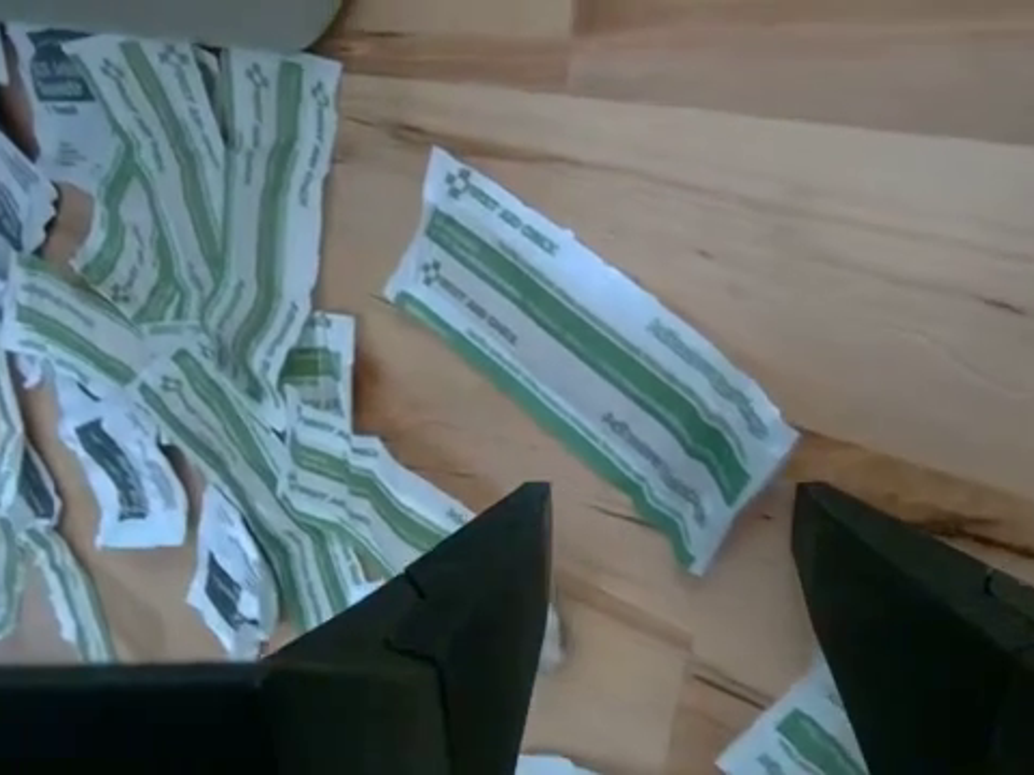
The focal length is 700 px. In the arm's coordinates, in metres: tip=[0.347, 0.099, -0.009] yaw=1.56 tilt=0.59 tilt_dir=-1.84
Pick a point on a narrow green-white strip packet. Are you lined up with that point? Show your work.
Narrow green-white strip packet: pixel (612, 373)
Where the gripper would land: (691, 501)
Error right in the picture ≈ -0.015 m
Error up in the picture ≈ 0.019 m
Picture right, in the arm's axes = (cos(yaw), sin(yaw)) = (cos(1.56), sin(1.56)) = (0.011, 1.000)
Picture up, in the arm's axes = (-sin(yaw), cos(yaw)) = (-1.000, 0.011)
Move = error right · picture right + error up · picture up = -0.015 · (0.011, 1.000) + 0.019 · (-1.000, 0.011) = (-0.019, -0.015) m
New position = tip + move = (0.347, 0.099) + (-0.019, -0.015) = (0.328, 0.084) m
Distance to move = √((-0.019)² + (-0.015)²) = 0.024 m
Lined up (within 0.02 m)? 0.024 ≥ 0.02, so no
